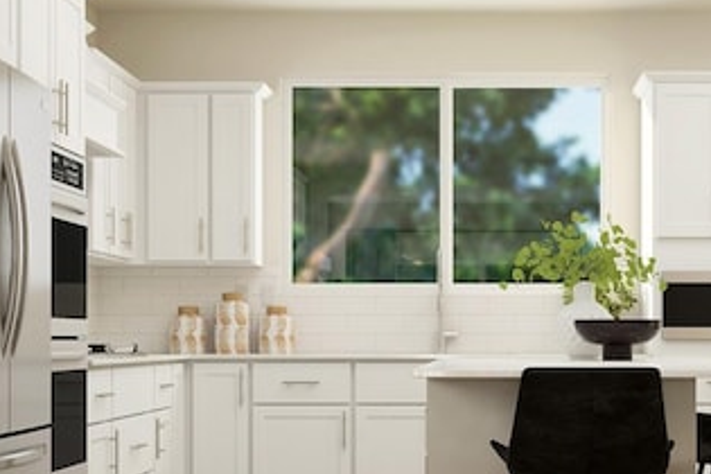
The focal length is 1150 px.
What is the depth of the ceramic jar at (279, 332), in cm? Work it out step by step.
Edge pixels: (277, 304), (277, 354)
True size ≈ 29.0 cm
Size in pixels = 354 - 304 = 50 px
Distance = focal length * true size / size in pixels = 1150 * 29.0 / 50 = 667.0 cm
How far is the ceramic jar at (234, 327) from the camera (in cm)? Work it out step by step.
Edge pixels: (233, 292), (232, 355)
True size ≈ 36.2 cm
Size in pixels = sqrt((233 - 232)^2 + (355 - 292)^2) = 63 px
Distance = focal length * true size / size in pixels = 1150 * 36.2 / 63 = 660.8 cm
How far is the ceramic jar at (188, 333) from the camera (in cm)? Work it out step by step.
Edge pixels: (188, 304), (188, 354)
True size ≈ 28.6 cm
Size in pixels = 354 - 304 = 50 px
Distance = focal length * true size / size in pixels = 1150 * 28.6 / 50 = 657.8 cm
